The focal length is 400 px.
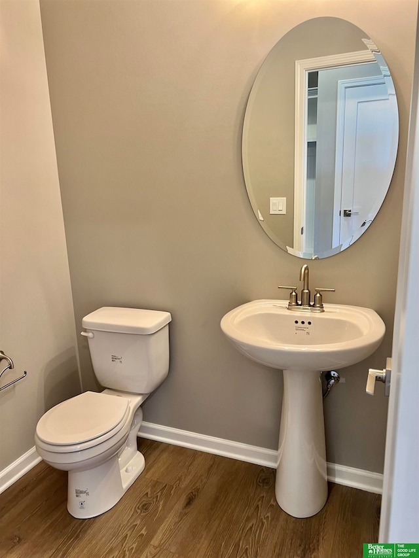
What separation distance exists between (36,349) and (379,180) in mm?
1817

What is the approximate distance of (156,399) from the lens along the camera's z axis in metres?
2.19

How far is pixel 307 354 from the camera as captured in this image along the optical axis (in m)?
1.31

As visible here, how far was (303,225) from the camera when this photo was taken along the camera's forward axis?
1697 millimetres

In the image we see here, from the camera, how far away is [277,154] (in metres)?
1.69

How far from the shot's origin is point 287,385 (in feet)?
5.36

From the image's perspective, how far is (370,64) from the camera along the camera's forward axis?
4.85ft

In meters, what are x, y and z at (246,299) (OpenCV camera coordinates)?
(0.17, 0.10, 1.87)

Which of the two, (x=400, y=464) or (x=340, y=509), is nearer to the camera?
(x=400, y=464)

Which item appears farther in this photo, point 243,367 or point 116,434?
point 243,367

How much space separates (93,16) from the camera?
188cm

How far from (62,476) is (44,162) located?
161cm

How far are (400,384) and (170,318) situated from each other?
1.59 m

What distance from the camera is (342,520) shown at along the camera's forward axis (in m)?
1.64

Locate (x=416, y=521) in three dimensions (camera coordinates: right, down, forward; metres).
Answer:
(0.25, 0.30, 0.49)

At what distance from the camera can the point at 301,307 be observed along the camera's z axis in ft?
5.50

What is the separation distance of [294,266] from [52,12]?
1.72 m

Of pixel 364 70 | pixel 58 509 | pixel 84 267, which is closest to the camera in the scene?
pixel 364 70

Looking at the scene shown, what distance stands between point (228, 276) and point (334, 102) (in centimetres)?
86

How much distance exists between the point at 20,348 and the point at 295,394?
1.35m

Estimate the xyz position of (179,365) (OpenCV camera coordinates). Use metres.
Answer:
(-0.16, 0.46, 2.09)

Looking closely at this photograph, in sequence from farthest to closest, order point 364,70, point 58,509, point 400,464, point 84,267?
point 84,267, point 58,509, point 364,70, point 400,464

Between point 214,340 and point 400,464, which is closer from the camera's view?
point 400,464
